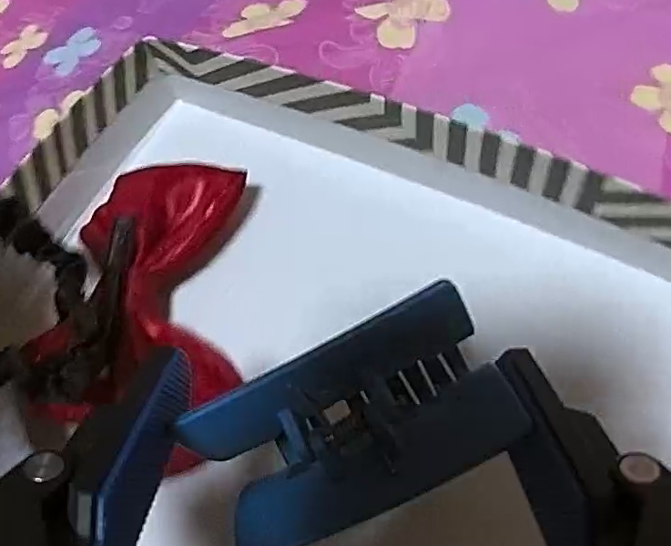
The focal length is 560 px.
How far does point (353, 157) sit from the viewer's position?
0.652 feet

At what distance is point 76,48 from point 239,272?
191 millimetres

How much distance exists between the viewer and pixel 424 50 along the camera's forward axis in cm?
22.1

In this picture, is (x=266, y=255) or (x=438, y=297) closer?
(x=438, y=297)

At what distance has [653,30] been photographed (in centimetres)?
20.9

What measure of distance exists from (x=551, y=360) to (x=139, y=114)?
0.602 ft

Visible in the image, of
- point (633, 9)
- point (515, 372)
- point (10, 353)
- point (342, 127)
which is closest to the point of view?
point (515, 372)

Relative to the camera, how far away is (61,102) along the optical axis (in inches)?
9.93

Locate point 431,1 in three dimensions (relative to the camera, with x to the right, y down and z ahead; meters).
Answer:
(0.044, -0.121, 0.227)

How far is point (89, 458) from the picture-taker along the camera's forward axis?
3.15 inches

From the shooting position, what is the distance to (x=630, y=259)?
0.536ft

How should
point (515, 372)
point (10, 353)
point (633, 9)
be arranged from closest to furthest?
point (515, 372), point (10, 353), point (633, 9)

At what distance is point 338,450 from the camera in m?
0.098

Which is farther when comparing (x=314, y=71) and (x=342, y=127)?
(x=314, y=71)

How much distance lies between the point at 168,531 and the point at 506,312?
12.4cm

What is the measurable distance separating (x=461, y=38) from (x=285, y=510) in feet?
0.653

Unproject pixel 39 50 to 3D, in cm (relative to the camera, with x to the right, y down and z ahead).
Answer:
(-17.9, -12.9, 28.2)

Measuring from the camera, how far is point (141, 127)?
22.0 cm

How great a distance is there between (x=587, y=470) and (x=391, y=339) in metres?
0.047

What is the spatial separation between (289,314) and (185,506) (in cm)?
7.0

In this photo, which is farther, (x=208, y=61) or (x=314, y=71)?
(x=314, y=71)

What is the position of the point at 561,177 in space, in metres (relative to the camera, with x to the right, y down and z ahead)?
(0.067, -0.027, 0.154)

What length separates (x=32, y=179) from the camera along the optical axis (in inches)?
7.30
